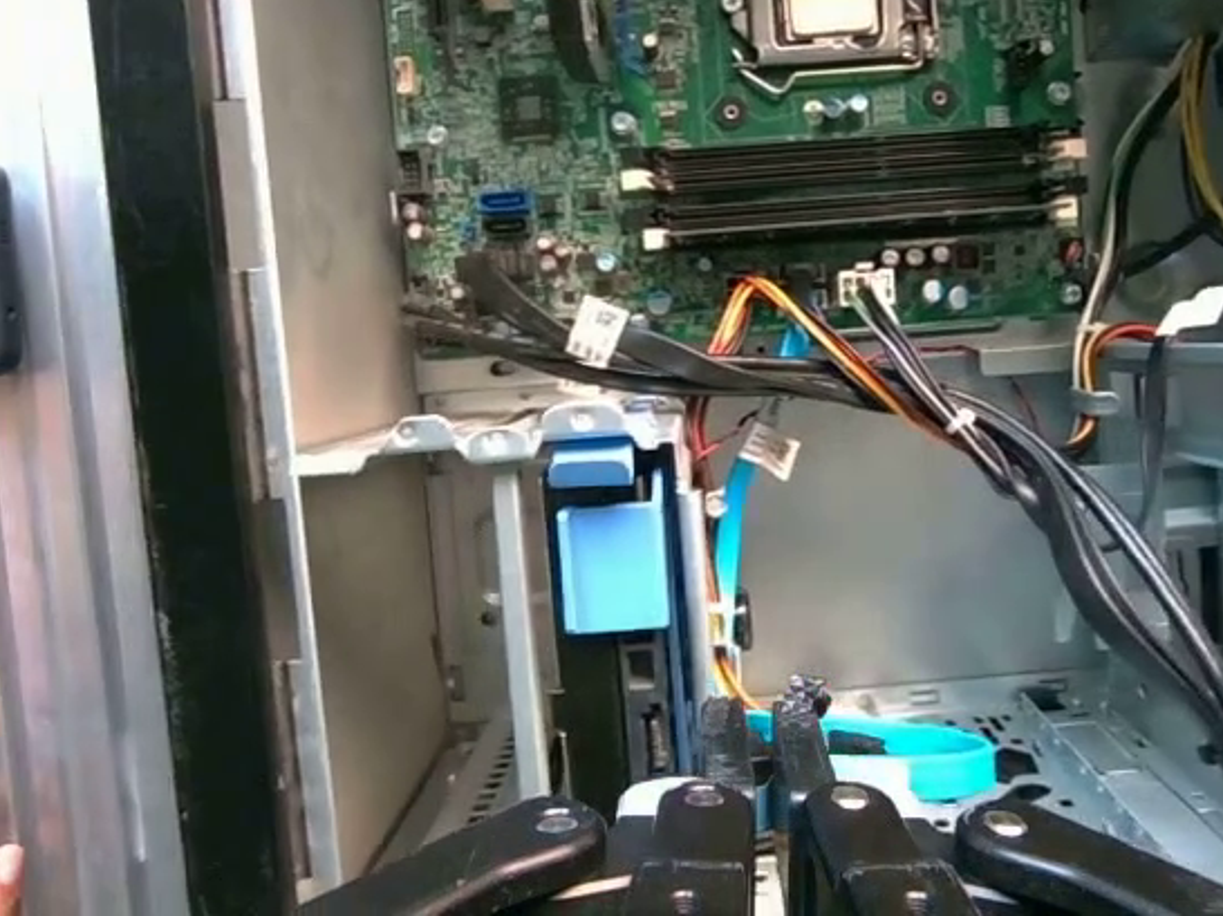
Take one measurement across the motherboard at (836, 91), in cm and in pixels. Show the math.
Actual size ≈ 24.3 cm
Endpoints: (393, 91), (1076, 91)
Apparent size = 1076 − 393 = 683 px
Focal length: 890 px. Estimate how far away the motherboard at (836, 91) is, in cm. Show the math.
Distance from the camera = focal length × actual size ÷ apparent size = 890 × 24.3 ÷ 683 = 31.7 cm
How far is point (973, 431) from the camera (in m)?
0.270
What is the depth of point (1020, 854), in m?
0.101
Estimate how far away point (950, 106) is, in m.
0.318
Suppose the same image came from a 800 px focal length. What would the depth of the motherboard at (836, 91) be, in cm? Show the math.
Distance from the camera = focal length × actual size ÷ apparent size = 800 × 24.3 ÷ 683 = 28.5 cm
